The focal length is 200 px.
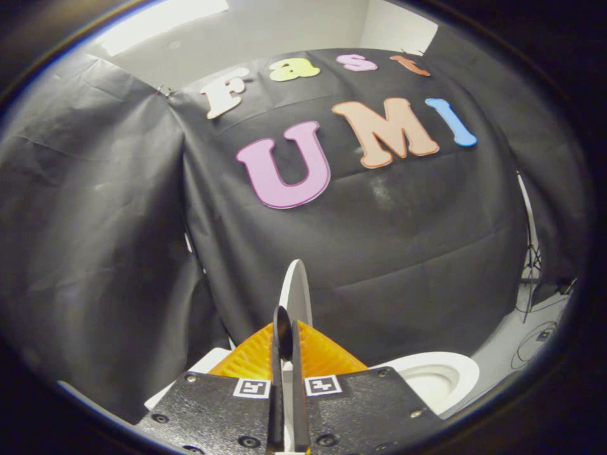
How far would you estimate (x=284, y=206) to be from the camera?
0.589 meters

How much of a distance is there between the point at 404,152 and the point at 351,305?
54.9 cm

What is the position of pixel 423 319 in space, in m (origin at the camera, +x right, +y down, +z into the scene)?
(0.378, 0.318, 0.481)

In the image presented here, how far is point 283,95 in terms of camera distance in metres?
0.625

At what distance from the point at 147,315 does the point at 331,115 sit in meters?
0.858

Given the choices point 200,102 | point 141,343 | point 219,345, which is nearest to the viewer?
point 141,343

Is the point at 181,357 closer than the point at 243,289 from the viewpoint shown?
Yes

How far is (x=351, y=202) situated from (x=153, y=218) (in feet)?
1.883

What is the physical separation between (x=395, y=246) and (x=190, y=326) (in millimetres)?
621

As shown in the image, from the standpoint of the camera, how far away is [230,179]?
2.069ft

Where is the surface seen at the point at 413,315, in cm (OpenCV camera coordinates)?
(33.5, 29.7, 49.0)

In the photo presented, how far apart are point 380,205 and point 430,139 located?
0.348 meters

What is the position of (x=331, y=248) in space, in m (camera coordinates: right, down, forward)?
(0.076, 0.064, 0.555)

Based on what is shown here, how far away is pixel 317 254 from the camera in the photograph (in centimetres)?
55.9

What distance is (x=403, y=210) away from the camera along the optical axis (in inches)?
20.88

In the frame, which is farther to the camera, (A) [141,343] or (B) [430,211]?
(B) [430,211]

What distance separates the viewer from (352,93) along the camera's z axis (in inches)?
22.93

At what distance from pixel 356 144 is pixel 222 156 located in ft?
1.496

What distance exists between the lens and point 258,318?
560 mm

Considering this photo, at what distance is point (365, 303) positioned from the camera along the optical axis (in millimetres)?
520

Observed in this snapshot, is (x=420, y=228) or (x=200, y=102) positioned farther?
(x=200, y=102)

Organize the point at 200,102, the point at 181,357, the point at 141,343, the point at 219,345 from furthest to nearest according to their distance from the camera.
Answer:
the point at 200,102 → the point at 219,345 → the point at 181,357 → the point at 141,343

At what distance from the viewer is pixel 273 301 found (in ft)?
1.841
